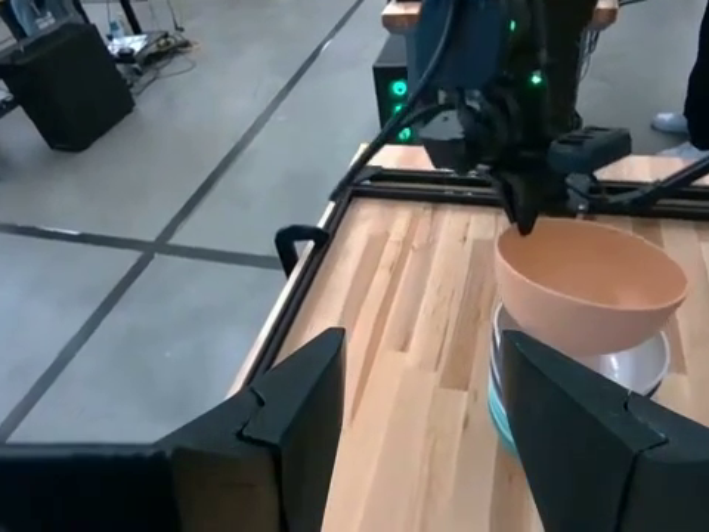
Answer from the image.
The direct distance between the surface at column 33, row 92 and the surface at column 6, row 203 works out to 2.3ft.
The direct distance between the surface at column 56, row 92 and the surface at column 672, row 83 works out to 12.4ft.
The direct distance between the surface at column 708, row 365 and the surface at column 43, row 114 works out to 12.1ft.
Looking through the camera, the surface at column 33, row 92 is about 10.0ft away.
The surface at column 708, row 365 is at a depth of 1.9ft.
